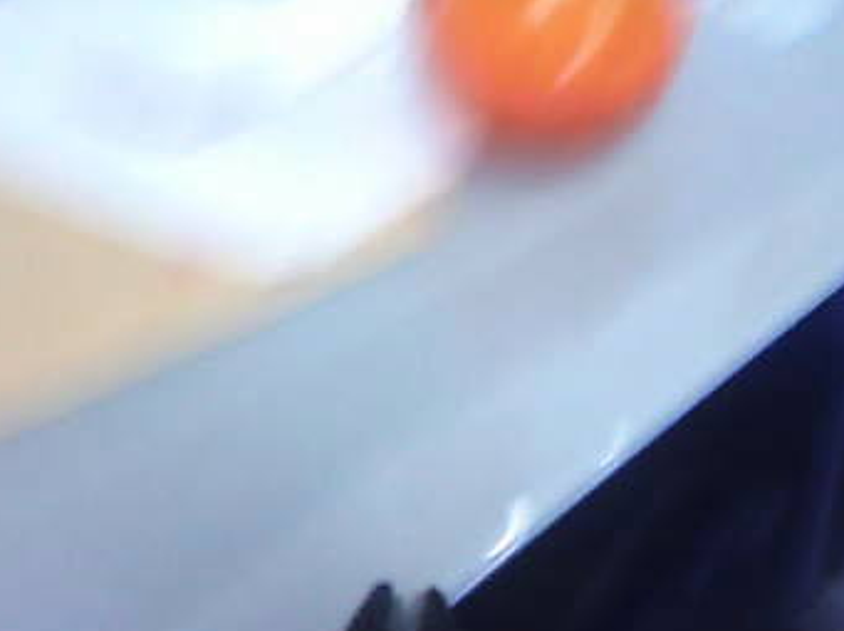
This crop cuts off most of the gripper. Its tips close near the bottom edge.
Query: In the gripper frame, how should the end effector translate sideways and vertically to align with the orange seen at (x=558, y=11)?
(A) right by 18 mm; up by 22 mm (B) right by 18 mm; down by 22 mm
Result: (B)
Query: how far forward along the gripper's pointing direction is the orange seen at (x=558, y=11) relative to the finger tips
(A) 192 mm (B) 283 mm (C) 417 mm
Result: (A)
